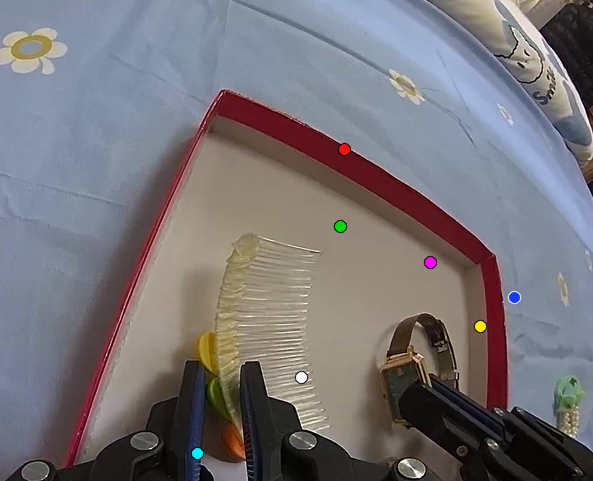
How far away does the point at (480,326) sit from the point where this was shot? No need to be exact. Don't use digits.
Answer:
Two hundred sixteen millimetres.
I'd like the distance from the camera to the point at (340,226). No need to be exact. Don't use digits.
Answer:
One hundred ninety-three millimetres.
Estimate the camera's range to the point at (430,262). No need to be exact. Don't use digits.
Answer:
Two hundred twenty-five millimetres.
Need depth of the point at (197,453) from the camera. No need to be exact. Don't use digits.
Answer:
Seventy millimetres.
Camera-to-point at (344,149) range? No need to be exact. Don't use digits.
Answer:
One hundred ninety millimetres.
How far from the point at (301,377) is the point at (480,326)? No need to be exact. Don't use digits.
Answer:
One hundred forty-four millimetres.
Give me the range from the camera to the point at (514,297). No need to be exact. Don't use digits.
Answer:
Two hundred eighty millimetres.
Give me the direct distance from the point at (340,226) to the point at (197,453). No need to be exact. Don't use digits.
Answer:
One hundred forty-three millimetres.
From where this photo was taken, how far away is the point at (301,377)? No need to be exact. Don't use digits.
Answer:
One hundred forty-three millimetres.
